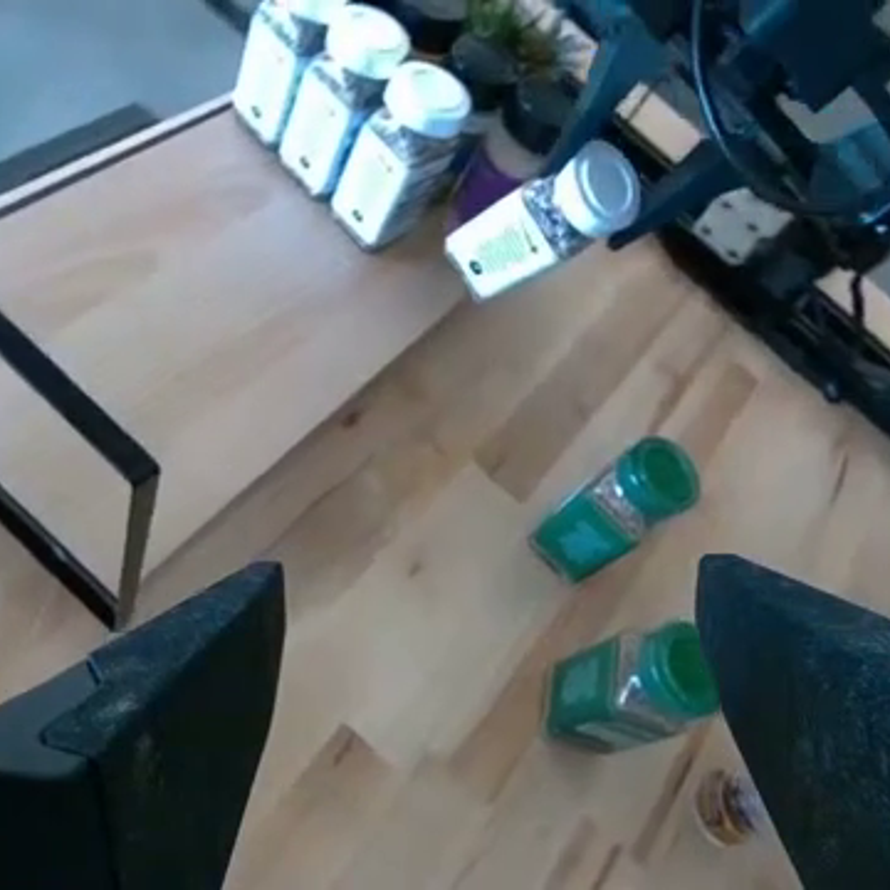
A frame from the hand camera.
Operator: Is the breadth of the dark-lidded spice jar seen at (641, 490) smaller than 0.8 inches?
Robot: no
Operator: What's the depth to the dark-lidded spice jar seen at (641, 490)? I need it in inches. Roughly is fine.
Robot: 16 inches
